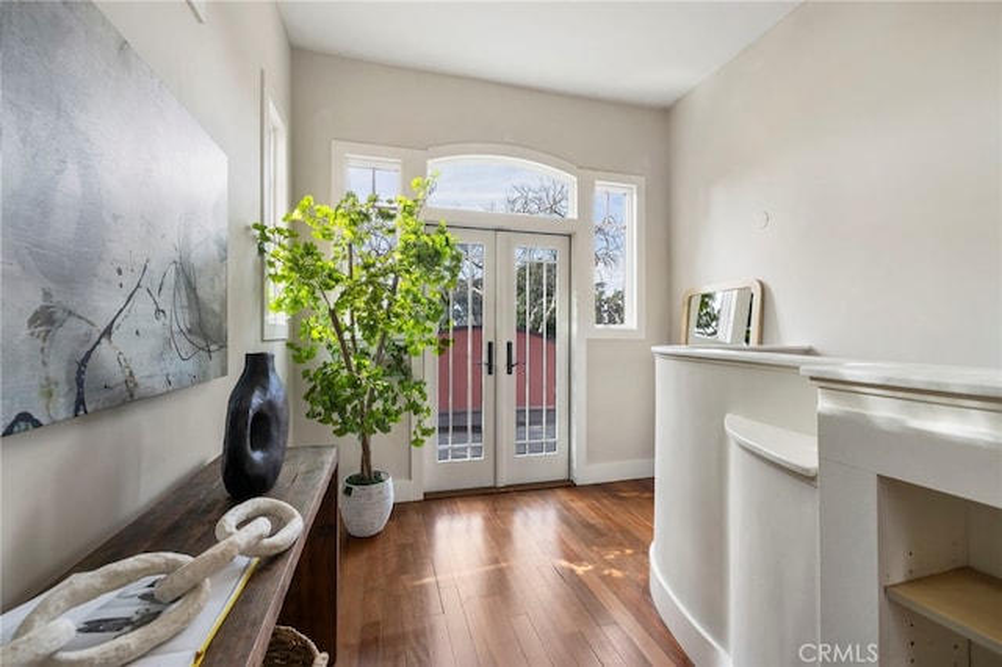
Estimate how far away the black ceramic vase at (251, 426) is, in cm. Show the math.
Endpoints: (263, 352), (250, 498)
True size ≈ 39.1 cm
Size in pixels = √((263 - 250)² + (498 - 352)²) = 147 px
Focal length ≈ 440 px
Depth = focal length × true size / size in pixels = 440 × 39.1 / 147 = 117.0 cm
